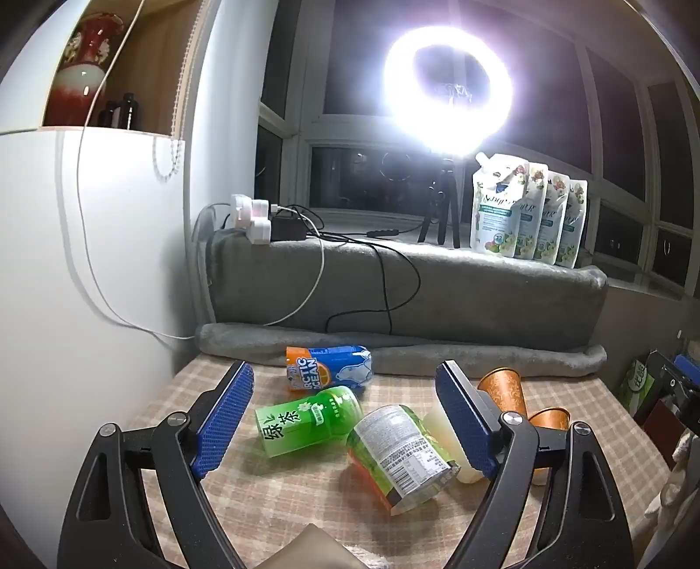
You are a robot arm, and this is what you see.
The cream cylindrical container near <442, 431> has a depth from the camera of 25.2cm.
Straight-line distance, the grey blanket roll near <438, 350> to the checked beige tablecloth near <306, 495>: 30.2cm.
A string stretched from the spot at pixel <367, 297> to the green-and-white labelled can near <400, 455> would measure 27.3cm.
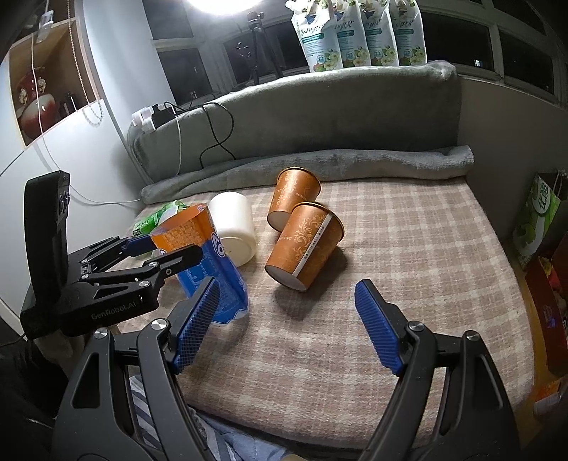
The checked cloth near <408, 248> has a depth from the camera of 24.3cm.
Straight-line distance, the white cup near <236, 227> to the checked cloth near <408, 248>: 21.9cm.
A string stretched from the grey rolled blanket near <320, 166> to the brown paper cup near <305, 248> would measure 22.0cm.
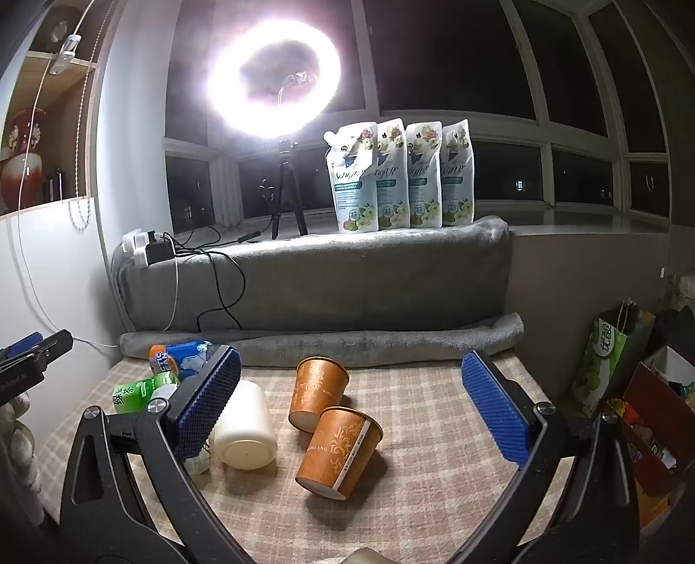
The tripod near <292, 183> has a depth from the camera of 48.8cm.
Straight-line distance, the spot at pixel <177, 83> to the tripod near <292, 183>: 86.5cm.
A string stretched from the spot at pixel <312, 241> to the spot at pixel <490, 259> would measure 29.7cm.
